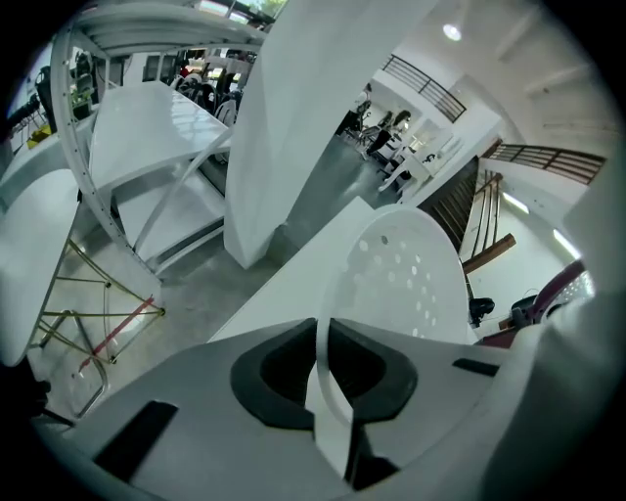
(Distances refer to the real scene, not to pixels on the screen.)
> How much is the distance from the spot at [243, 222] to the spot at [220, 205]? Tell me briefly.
374 millimetres
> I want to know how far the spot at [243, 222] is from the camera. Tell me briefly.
572 millimetres.
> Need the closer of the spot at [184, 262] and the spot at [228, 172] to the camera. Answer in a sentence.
It looks like the spot at [228, 172] is nearer.
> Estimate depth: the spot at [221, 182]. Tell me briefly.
Roughly 784 millimetres.
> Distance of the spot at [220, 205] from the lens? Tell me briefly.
Somewhere near 781 millimetres.
